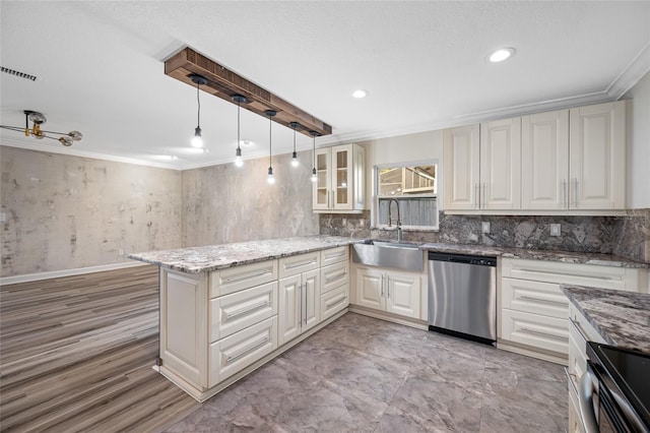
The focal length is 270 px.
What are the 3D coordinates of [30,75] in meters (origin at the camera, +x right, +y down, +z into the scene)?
(-2.59, -1.24, 2.34)

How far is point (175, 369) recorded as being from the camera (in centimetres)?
208

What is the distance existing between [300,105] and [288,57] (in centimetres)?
90

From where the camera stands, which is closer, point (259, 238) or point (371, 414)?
point (371, 414)

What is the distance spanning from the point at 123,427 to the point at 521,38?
355 centimetres

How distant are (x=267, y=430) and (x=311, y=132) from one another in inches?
126

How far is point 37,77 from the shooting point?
238cm

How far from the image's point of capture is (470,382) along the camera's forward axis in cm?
208

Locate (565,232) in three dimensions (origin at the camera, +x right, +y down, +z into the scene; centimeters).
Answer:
(249, 16, 275)

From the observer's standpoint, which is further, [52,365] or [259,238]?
[259,238]

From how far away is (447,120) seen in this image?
3275 mm

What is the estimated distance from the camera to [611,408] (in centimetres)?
72

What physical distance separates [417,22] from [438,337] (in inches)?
111

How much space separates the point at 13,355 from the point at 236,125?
10.6 ft

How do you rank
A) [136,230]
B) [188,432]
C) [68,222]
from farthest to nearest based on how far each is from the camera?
[136,230] > [68,222] > [188,432]

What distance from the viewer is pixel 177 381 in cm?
204

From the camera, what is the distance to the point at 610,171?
2.33 meters

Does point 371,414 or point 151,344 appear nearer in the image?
point 371,414

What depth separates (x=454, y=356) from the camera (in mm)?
2469

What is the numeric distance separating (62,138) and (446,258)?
207 inches

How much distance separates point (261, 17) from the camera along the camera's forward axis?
5.26 ft

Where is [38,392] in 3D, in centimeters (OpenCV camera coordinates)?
(-208, 128, 193)

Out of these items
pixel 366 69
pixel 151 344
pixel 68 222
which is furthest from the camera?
pixel 68 222
